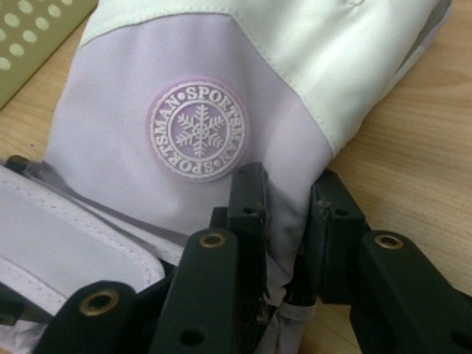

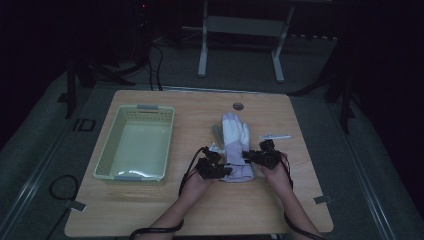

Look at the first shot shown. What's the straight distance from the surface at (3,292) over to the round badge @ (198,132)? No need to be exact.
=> 69 mm
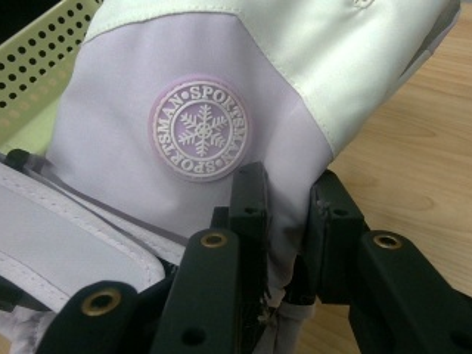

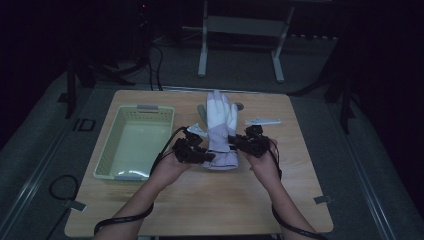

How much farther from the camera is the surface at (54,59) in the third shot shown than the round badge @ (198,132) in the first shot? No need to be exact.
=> 316 mm
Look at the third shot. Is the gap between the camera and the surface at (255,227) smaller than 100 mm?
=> Yep
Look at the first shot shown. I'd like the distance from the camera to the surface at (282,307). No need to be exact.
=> 97 mm
